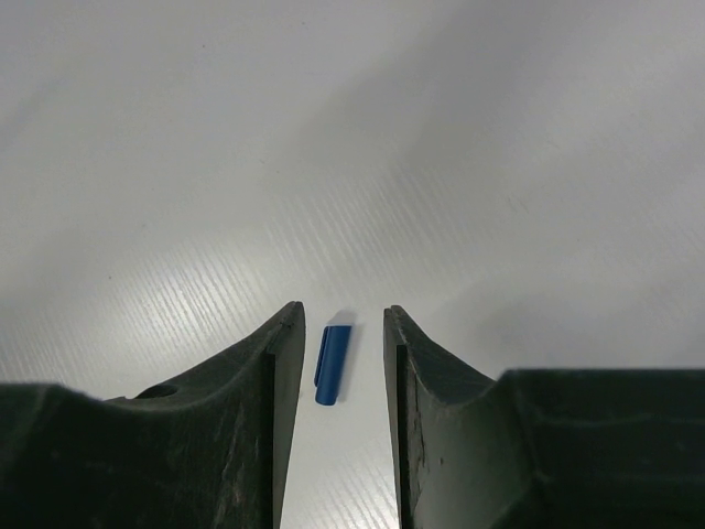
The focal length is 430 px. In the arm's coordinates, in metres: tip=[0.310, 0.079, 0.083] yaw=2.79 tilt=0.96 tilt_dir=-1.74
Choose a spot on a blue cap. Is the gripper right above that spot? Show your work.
Blue cap: pixel (336, 335)
Going straight down, the gripper lands at: (390, 302)
Error right in the picture ≈ -0.026 m
Error up in the picture ≈ -0.017 m
Picture right, in the arm's axes = (cos(yaw), sin(yaw)) = (cos(2.79), sin(2.79)) = (-0.939, 0.344)
Picture up, in the arm's axes = (-sin(yaw), cos(yaw)) = (-0.344, -0.939)
Move = error right × picture right + error up × picture up = -0.026 × (-0.939, 0.344) + (-0.017) × (-0.344, -0.939) = (0.030, 0.007) m
Goal = tip + move = (0.310, 0.079) + (0.030, 0.007) = (0.340, 0.086) m
Length of the move = √(0.030² + 0.007²) = 0.031 m
Lined up (within 0.02 m)? 0.031 ≥ 0.02, so no
